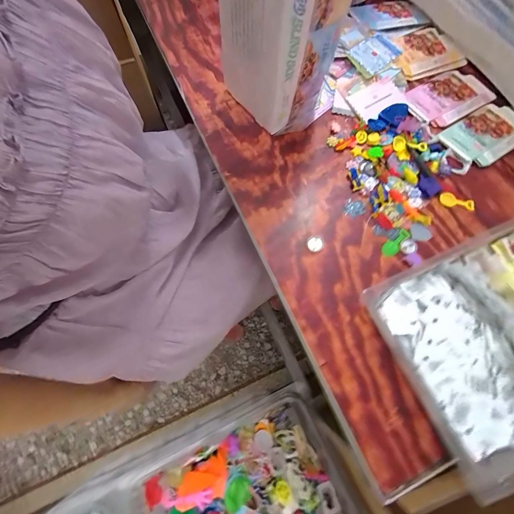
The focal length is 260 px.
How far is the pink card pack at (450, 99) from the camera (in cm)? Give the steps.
Edge pixels: (414, 116), (479, 80)
Real size ≈ 12.7 cm
Size in the image = √((479 - 414)² + (116 - 80)²) = 74 px
Distance from the camera = focal length · real size / size in the image = 260 · 12.7 / 74 = 44.6 cm
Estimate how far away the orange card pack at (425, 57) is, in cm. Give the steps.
Edge pixels: (394, 63), (455, 46)
Real size ≈ 11.5 cm
Size in the image = √((455 - 394)² + (63 - 46)²) = 63 px
Distance from the camera = focal length · real size / size in the image = 260 · 11.5 / 63 = 47.5 cm
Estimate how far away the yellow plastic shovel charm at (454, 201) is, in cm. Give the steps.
Edge pixels: (438, 196), (474, 208)
Real size ≈ 5.6 cm
Size in the image = √((474 - 438)² + (208 - 196)²) = 38 px
Distance from the camera = focal length · real size / size in the image = 260 · 5.6 / 38 = 38.3 cm
